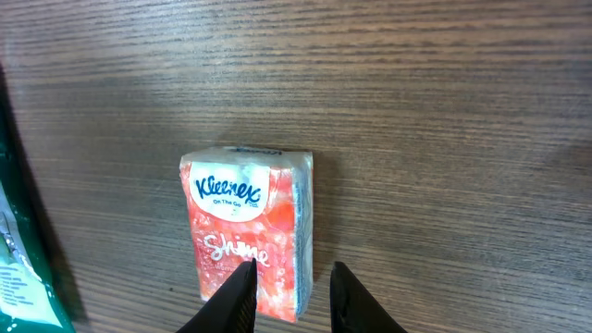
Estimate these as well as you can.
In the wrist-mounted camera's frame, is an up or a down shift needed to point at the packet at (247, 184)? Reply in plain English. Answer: I'd say up.
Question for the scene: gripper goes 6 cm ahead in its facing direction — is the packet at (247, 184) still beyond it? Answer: no
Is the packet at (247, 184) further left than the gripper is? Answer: yes
